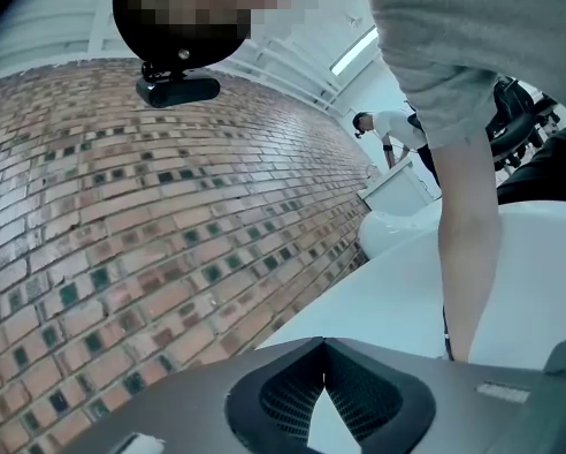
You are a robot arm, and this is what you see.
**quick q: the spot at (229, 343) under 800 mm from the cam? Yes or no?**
Yes

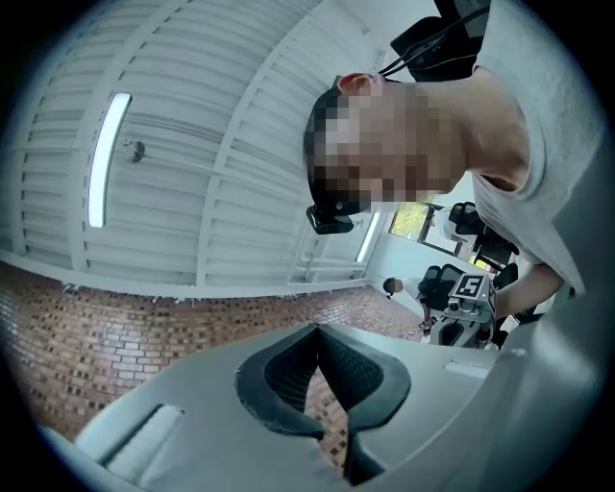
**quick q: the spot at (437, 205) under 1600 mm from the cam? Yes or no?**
No

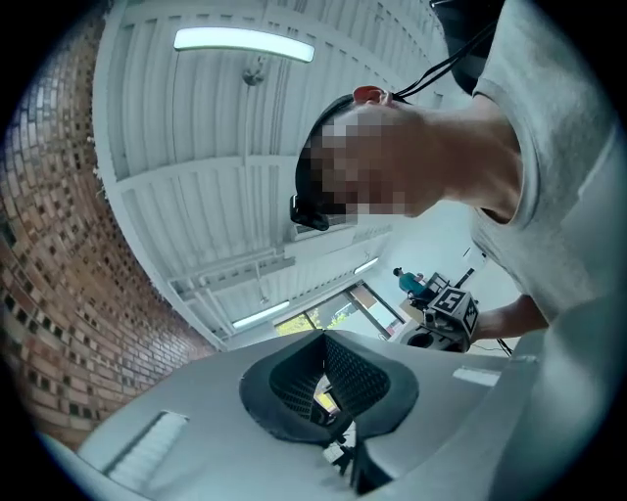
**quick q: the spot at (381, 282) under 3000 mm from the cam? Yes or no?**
No

